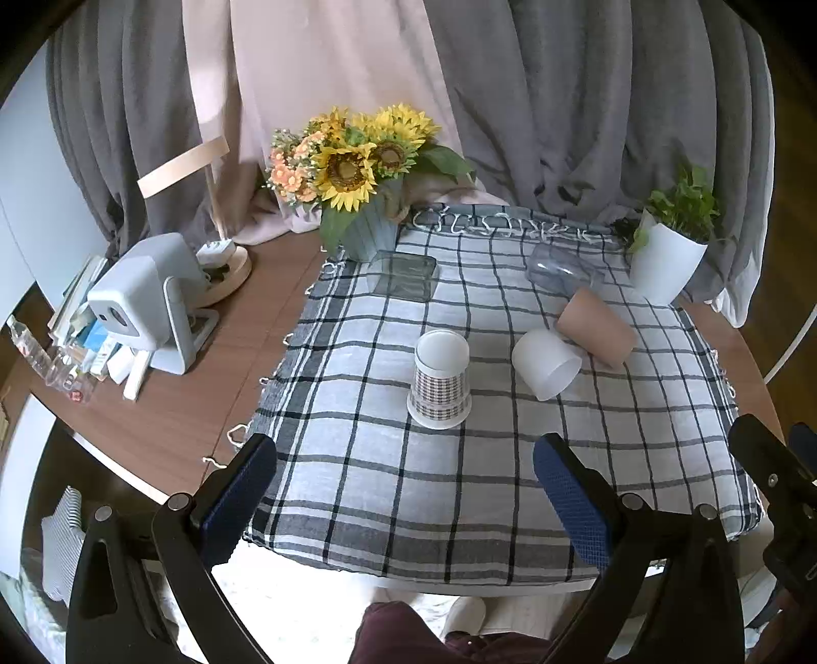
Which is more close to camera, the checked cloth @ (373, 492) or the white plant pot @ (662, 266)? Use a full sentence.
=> Comparing how far the checked cloth @ (373, 492) and the white plant pot @ (662, 266) are from the camera, the nearer is the checked cloth.
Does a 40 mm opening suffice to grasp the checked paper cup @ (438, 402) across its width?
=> no
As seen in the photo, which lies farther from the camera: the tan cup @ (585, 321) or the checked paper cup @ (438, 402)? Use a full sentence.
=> Between the checked paper cup @ (438, 402) and the tan cup @ (585, 321), the one that lies farther from the camera is the tan cup.
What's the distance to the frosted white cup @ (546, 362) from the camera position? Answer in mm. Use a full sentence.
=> The frosted white cup @ (546, 362) sits 306 mm from the camera.
